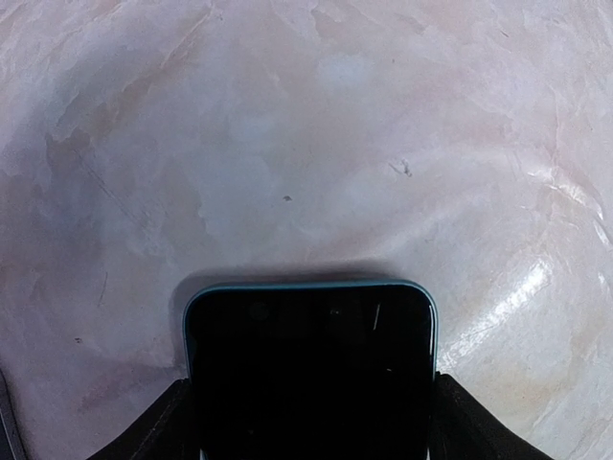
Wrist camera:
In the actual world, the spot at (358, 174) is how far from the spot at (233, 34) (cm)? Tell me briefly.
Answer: A string stretched from the spot at (358, 174) to the spot at (233, 34) would measure 6.5 centimetres.
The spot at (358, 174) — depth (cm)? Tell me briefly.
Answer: The estimated depth of the spot at (358, 174) from the camera is 9.9 centimetres.
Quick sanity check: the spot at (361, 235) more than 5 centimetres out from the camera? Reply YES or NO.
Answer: YES
